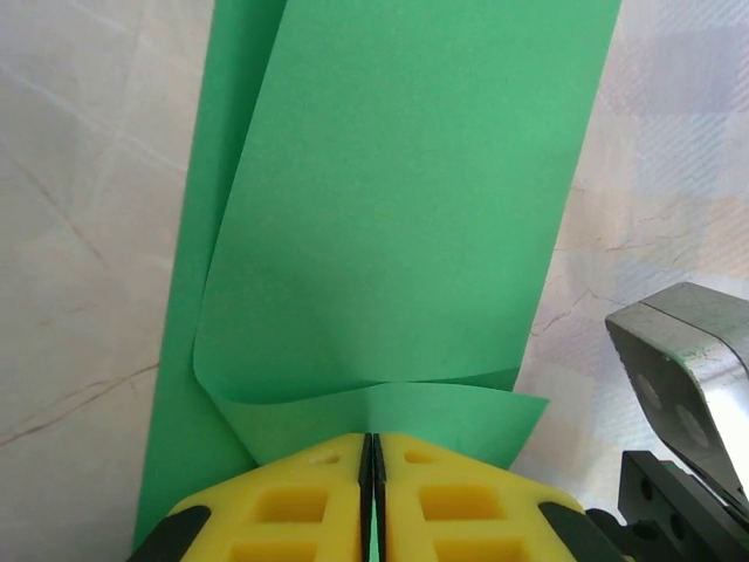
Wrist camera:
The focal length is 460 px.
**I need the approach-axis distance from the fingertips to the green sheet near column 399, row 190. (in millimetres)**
~17 mm

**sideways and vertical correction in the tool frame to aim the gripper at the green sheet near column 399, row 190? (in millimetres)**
5 mm to the right; 50 mm up

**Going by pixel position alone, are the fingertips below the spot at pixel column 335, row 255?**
yes

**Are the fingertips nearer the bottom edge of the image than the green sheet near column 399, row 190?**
yes

